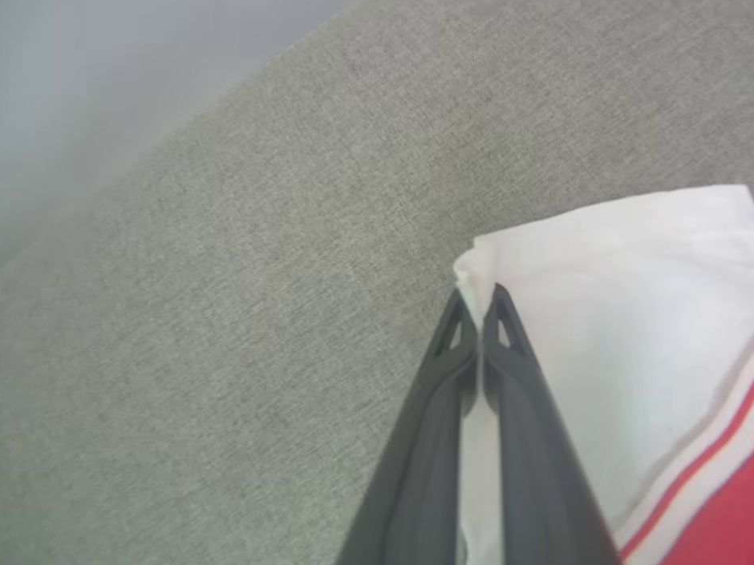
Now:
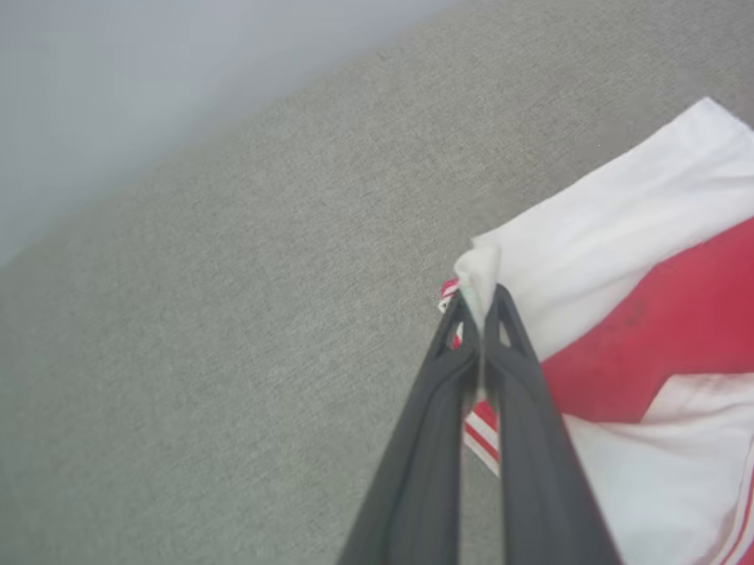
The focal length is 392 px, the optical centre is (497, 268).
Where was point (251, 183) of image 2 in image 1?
[155, 337]
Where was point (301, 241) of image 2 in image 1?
[256, 474]
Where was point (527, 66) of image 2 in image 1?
[653, 108]
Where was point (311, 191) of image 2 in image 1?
[261, 369]
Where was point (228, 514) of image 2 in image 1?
out of view
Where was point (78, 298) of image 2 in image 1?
out of view
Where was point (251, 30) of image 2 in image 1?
out of view
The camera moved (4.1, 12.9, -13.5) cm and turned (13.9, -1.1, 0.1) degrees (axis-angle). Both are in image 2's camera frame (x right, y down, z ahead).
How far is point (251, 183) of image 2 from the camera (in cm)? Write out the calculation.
In image 1: (155, 337)
Lens distortion: too large to triangulate
Depth ≈ 28.3 cm
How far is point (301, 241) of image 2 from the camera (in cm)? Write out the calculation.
In image 1: (256, 474)
Lens distortion: small
Without the rotation = (256, 474) rotated by (-13.9, 1.1, -0.1) degrees = (224, 613)
Disparity in y = 613 - 241 = 372 px
Pixels from centre = 613 - 268 = 345 px
Depth = (focal length * move down - pixels from centre * move ahead) / disparity = (392 * 12.9 - 345 * (-13.5)) / 372 = (5056.8 - (-4657.5)) / 372 = 9714.3 / 372 = 26.1 cm
